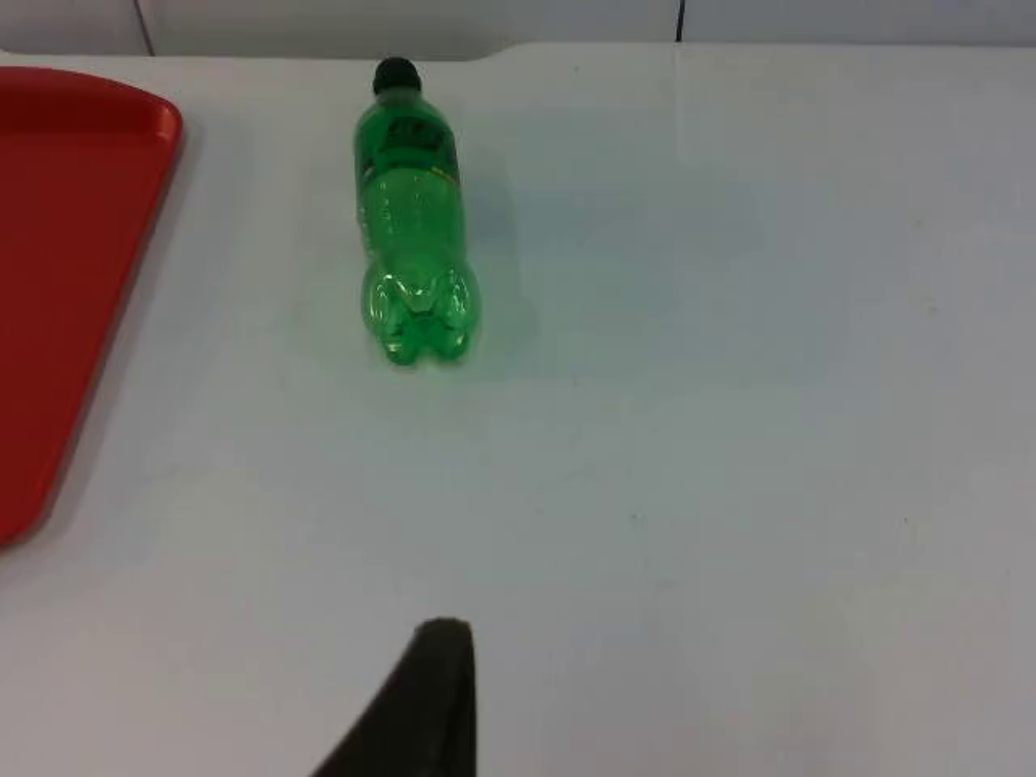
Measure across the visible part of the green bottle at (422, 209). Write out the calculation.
Physical size ~ 5.7 cm
Opposite edges: (358, 213), (461, 208)
Size in pixels = sqrt((461 - 358)**2 + (213 - 208)**2) = 103 px
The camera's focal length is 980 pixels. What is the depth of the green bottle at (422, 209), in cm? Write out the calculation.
Distance from the camera = focal length * physical size / size in pixels = 980 * 5.7 / 103 = 54.2 cm
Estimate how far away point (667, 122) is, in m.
0.66
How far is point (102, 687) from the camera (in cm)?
41.0
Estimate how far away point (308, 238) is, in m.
0.59
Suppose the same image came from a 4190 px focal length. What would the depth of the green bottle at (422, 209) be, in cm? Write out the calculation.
Distance from the camera = focal length * physical size / size in pixels = 4190 * 5.7 / 103 = 231.9 cm
